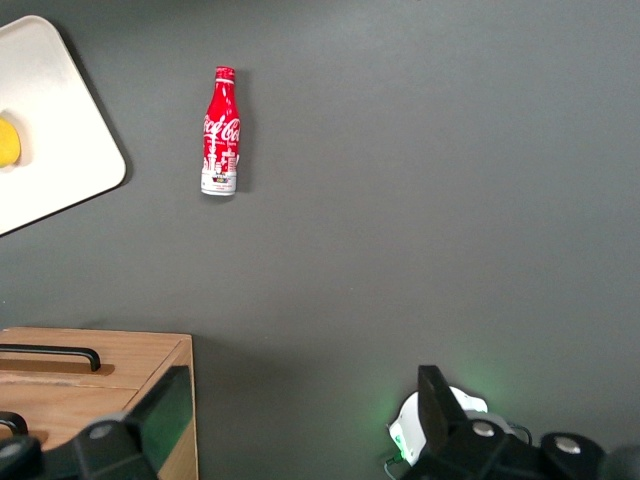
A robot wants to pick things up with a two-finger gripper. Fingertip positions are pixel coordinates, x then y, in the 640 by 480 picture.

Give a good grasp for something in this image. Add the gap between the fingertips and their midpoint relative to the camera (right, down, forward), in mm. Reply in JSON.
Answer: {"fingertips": [[201, 130], [246, 136]], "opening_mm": 70, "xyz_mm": [-157, -167, 600]}

